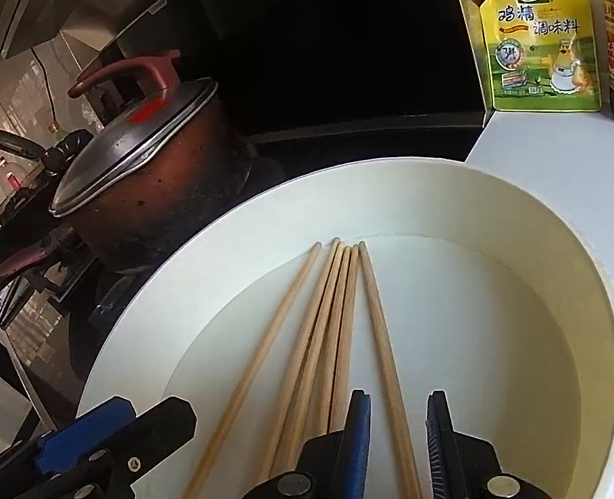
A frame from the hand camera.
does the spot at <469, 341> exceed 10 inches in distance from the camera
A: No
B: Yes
A
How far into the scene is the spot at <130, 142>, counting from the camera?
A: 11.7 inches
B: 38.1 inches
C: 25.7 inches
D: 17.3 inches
A
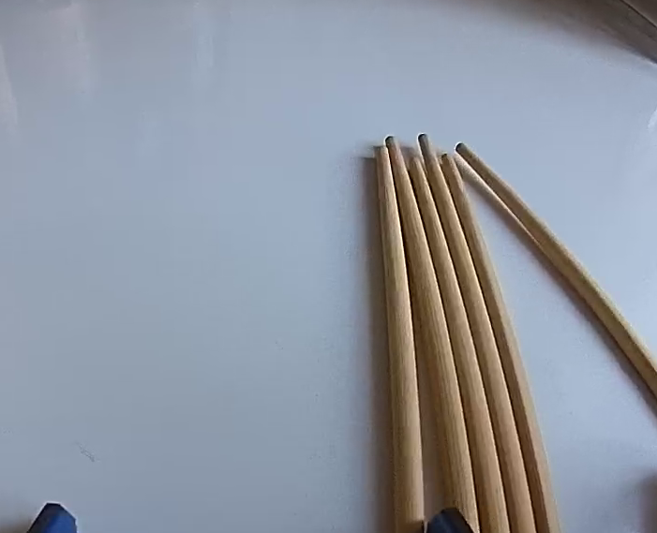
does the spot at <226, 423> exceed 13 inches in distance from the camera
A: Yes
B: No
B
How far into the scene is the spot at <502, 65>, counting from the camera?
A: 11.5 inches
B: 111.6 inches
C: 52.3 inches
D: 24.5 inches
A
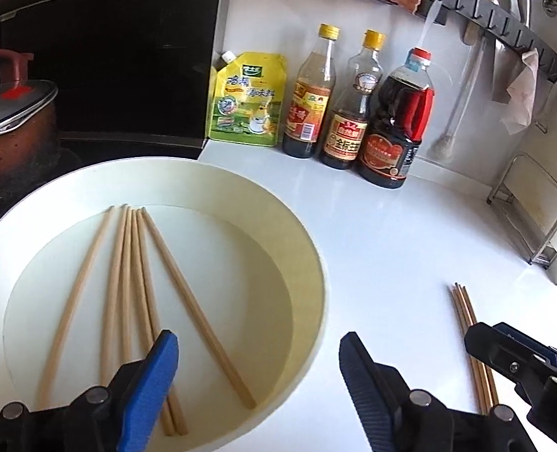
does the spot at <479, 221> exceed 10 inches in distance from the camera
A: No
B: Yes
B
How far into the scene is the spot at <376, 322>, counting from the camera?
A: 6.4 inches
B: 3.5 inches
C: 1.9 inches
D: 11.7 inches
D
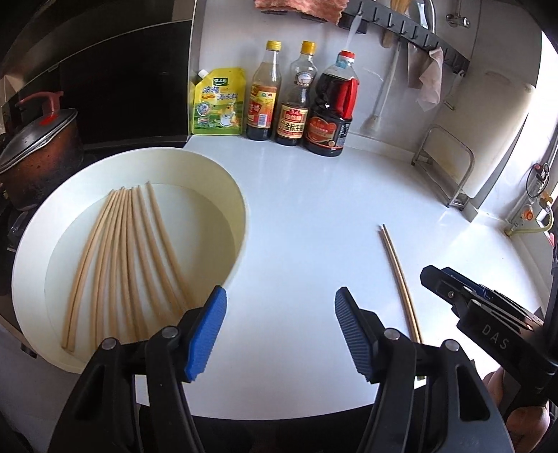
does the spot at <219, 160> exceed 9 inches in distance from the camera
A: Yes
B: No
A
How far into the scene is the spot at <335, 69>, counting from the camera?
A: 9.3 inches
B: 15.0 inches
B
